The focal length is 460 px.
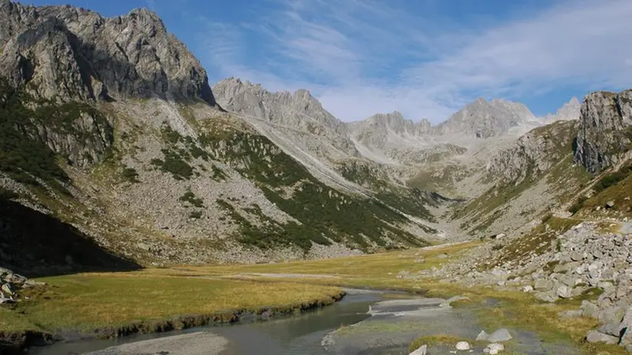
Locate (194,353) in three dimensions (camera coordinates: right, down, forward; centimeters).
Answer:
(-1014, 1474, 3828)

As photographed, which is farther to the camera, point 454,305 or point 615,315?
point 454,305

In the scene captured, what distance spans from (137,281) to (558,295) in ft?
205

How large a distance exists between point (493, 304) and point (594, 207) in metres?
38.3

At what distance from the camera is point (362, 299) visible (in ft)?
250

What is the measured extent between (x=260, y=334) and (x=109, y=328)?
1494 centimetres

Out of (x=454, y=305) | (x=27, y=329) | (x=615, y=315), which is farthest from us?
(x=454, y=305)

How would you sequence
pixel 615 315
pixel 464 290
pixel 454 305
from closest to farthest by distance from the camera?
1. pixel 615 315
2. pixel 454 305
3. pixel 464 290

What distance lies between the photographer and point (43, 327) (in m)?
42.0

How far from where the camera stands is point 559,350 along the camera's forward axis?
105 ft

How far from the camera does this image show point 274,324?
53969 mm

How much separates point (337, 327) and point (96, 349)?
81.5 ft

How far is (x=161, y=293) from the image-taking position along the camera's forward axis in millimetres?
65438

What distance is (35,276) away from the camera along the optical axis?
7206 centimetres

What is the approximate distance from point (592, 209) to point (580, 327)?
169 ft

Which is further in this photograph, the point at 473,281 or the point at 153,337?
the point at 473,281

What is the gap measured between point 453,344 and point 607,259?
27.8 m

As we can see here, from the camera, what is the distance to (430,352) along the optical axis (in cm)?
3328

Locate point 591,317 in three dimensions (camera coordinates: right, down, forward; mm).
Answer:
(23399, 11845, 38844)

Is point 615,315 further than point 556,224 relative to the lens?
No

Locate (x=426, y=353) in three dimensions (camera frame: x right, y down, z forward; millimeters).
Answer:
(7915, 12626, 32781)

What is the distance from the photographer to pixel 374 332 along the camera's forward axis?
4509 centimetres

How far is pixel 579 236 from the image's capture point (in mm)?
63344
